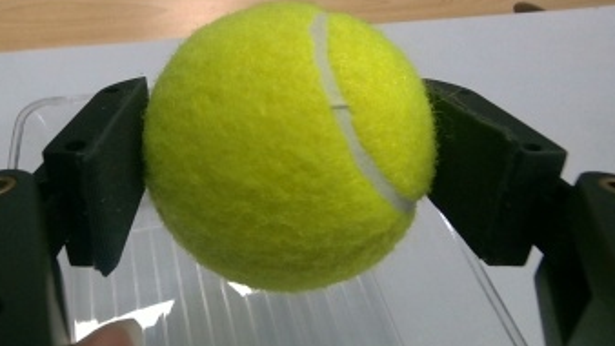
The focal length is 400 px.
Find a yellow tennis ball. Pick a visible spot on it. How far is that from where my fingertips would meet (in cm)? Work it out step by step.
Where the fingertips would meet: at (274, 123), depth ~ 10.8 cm
Yellow tennis ball: at (290, 146), depth ~ 6.1 cm
Ahead = object depth - fingertip depth = 6.1 - 10.8 = -4.7 cm
Right of the fingertips ~ 0.0 cm
Down from the fingertips ~ 0.6 cm
Total distance = sqrt(ahead**2 + right**2 + down**2) = sqrt((-4.7)**2 + 0.0**2 + 0.6**2) = 4.7 cm
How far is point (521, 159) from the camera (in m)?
0.073
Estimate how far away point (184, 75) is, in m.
0.070
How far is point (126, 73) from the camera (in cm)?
27.3
